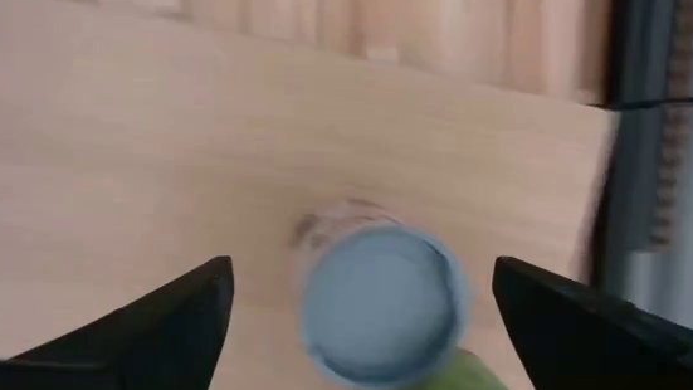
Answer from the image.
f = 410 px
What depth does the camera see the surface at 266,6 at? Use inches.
about 8.8 in

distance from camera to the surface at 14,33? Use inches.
about 6.5 in

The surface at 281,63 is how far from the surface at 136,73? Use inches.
about 2.6 in

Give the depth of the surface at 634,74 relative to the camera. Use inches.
about 9.8 in

